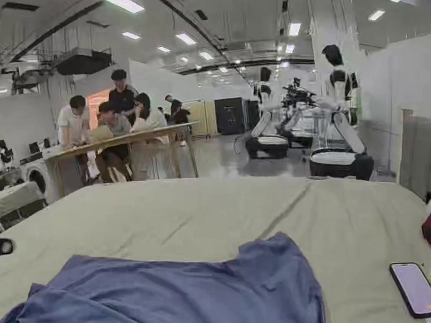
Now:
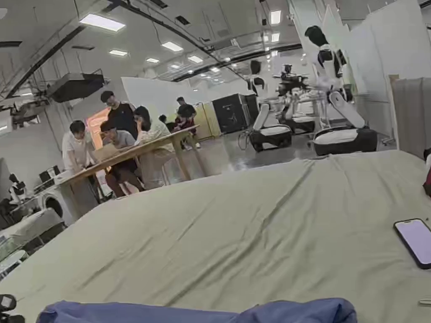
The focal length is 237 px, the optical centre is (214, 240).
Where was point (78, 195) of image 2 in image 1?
[64, 173]
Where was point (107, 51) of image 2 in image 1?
[120, 31]
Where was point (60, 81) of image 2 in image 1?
[67, 54]
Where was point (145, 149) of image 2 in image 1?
[140, 137]
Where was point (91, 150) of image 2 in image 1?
[87, 129]
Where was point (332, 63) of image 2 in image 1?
[343, 85]
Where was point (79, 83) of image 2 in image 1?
[86, 58]
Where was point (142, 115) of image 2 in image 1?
[142, 102]
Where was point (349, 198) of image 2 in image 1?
[346, 228]
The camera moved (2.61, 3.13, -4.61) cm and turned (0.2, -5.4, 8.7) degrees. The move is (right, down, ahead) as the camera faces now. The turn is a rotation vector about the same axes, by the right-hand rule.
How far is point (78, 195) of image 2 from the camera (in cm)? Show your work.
Same point in image 1: (64, 173)
Lens distortion: too large to triangulate
Estimated depth ≈ 283.1 cm
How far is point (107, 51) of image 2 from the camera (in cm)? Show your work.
Same point in image 1: (120, 31)
Lens distortion: too large to triangulate
Estimated depth ≈ 558.1 cm
